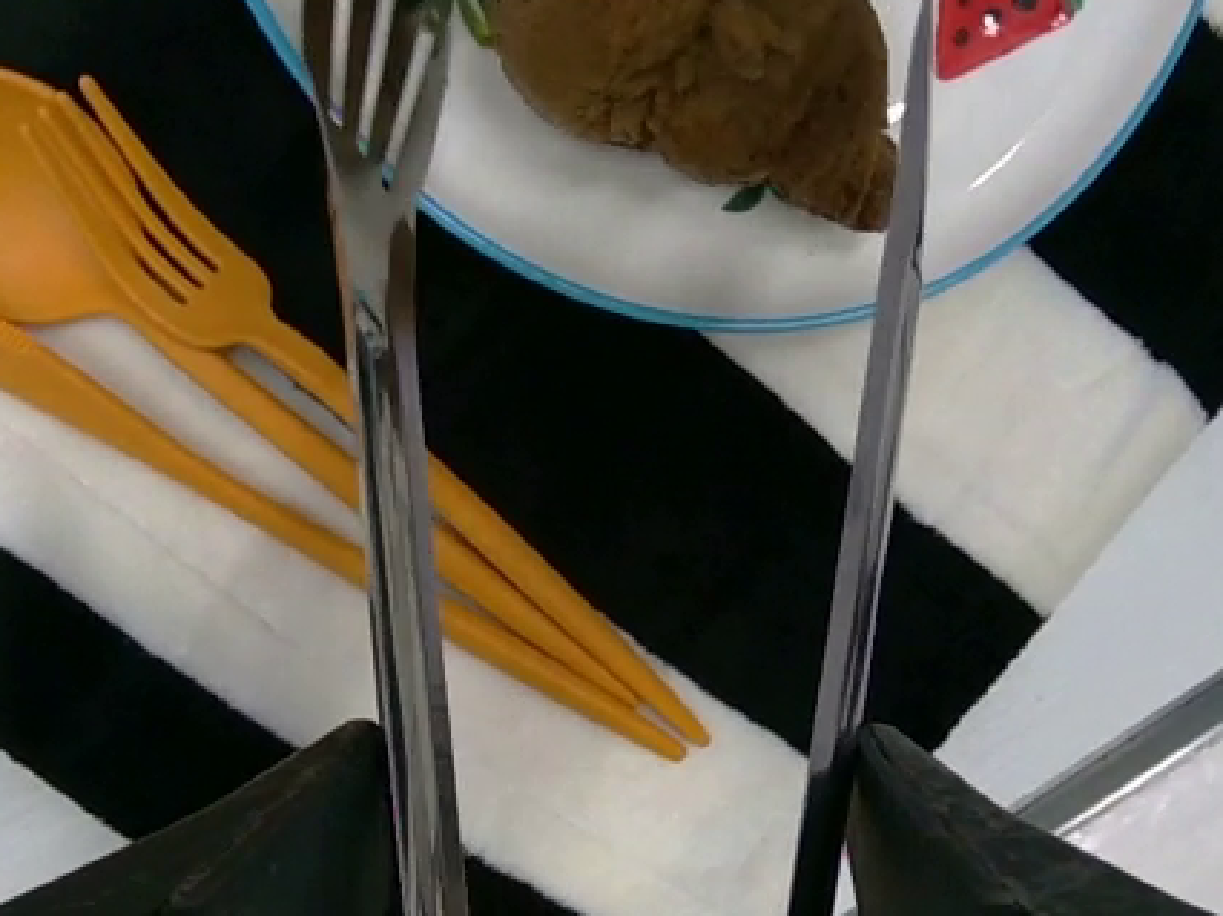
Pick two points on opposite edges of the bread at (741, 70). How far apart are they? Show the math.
Physical size ≈ 6.8 cm
Edges: (506, 70), (885, 70)
Size in pixels = 885 − 506 = 379 px
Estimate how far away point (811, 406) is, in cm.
24.6
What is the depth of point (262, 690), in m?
0.233
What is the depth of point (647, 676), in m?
0.253
